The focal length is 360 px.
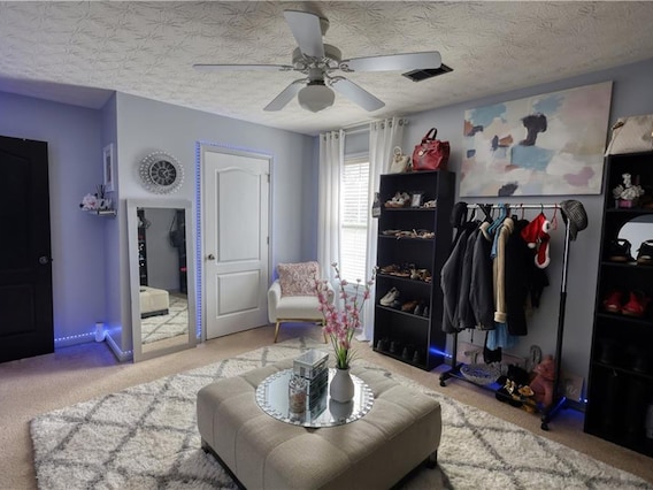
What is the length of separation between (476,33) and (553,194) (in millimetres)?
1400

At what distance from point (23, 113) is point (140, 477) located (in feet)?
10.8

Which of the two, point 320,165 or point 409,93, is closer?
point 409,93

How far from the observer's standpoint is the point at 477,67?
8.19 ft

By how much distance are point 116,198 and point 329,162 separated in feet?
7.67

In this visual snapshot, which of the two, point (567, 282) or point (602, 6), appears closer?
point (602, 6)

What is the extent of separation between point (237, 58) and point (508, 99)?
217cm

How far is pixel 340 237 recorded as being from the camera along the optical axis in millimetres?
4320

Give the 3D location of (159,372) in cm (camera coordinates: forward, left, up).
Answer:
(308, 148, -112)

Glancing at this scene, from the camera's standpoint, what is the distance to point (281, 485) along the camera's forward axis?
55.8 inches

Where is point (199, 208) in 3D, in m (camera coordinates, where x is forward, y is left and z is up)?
(3.72, 1.35, 0.38)

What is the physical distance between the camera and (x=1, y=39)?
6.73 feet

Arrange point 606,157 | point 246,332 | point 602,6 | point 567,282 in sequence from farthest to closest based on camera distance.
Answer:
point 246,332, point 567,282, point 606,157, point 602,6

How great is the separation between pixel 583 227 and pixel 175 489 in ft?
9.39

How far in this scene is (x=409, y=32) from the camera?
202 centimetres

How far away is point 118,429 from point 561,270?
10.8 feet

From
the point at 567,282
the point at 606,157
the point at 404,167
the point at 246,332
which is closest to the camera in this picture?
the point at 606,157

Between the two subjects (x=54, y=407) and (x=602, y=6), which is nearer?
(x=602, y=6)

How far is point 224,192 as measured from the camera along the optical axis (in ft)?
12.8

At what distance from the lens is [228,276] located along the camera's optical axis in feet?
13.3

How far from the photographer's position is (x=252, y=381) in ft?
6.88

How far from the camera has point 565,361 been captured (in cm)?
278

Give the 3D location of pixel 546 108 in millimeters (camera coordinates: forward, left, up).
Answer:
(2760, -1650, 1025)
